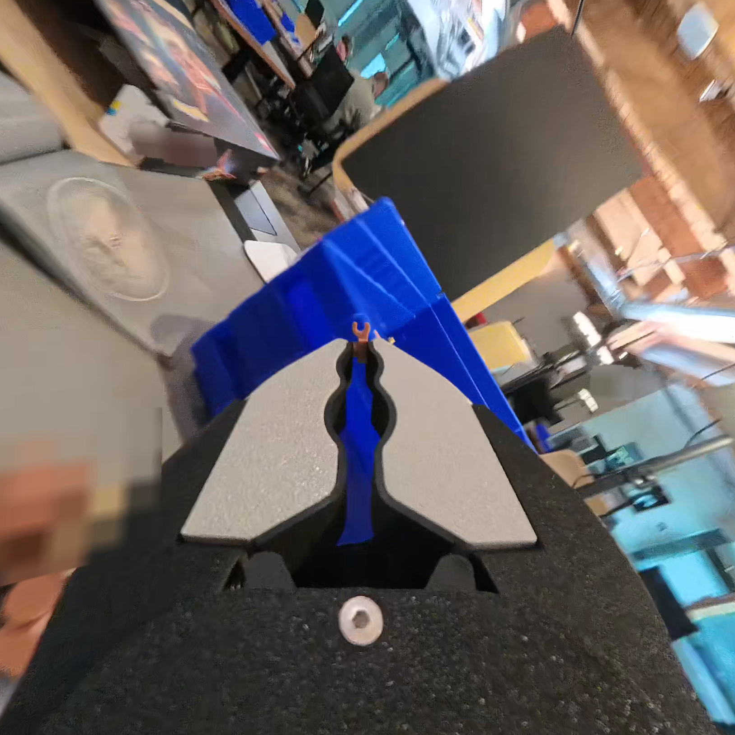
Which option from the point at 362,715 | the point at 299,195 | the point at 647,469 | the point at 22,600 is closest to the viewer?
the point at 362,715

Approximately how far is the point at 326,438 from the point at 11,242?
0.317m

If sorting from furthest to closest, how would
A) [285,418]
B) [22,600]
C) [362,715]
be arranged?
[22,600], [285,418], [362,715]

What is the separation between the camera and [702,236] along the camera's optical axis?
14.011 ft

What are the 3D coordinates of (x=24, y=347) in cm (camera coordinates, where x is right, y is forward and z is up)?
(-22.0, 22.9, 1.3)

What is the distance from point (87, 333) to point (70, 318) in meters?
0.015

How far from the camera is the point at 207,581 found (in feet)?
0.186

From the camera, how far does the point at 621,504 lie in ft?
7.491

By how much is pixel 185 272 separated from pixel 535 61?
2.057 feet

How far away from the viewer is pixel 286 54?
400.9 centimetres

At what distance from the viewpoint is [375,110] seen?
357.5cm

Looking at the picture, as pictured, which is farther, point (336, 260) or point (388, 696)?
point (336, 260)

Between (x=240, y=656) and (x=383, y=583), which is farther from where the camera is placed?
(x=383, y=583)

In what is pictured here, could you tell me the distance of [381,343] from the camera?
12.3 centimetres

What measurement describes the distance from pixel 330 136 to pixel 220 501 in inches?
170.36

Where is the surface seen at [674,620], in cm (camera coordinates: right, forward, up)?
(201.0, 243.9, -166.0)

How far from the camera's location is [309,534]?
69mm

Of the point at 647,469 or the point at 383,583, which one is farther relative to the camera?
the point at 647,469

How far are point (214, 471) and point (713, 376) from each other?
5.109 metres

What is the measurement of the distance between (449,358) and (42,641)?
1.572ft

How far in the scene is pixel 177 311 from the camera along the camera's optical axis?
1.153 feet

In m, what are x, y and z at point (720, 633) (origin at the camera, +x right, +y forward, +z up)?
(4.508, 4.773, -3.396)

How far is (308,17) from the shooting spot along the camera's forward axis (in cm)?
397.2
